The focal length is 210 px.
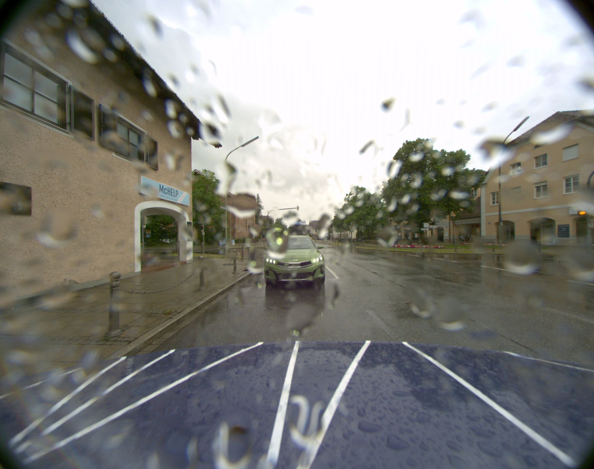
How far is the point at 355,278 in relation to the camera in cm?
762

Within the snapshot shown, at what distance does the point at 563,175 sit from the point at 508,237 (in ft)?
32.2

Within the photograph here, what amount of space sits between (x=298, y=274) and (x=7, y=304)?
19.3ft

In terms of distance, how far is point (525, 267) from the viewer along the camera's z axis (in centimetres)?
2269

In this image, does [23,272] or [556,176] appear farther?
[556,176]

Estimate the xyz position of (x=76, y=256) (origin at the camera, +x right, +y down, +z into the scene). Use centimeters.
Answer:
(-564, 50, 531)

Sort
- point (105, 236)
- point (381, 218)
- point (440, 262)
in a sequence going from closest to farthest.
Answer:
point (105, 236) < point (440, 262) < point (381, 218)

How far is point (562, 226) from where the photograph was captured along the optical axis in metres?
19.6

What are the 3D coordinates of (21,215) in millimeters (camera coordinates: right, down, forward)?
(-5703, -444, 4293)

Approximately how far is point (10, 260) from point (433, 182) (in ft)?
93.5

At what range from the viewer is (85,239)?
5.52 metres

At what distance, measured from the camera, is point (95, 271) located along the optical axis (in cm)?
578

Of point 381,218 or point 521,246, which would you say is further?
point 381,218

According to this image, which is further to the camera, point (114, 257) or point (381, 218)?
point (381, 218)

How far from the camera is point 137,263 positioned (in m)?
7.20

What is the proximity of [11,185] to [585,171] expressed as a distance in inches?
1337

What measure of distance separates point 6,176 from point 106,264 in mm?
2839

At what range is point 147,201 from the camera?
7673 mm

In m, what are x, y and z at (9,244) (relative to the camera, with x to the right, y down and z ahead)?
(-5.71, 0.16, 4.13)

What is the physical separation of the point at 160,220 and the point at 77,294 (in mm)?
29421

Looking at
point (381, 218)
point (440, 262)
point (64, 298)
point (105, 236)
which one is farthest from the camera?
point (381, 218)

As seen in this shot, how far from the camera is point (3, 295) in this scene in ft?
13.2

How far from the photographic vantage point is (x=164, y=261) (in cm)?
1219
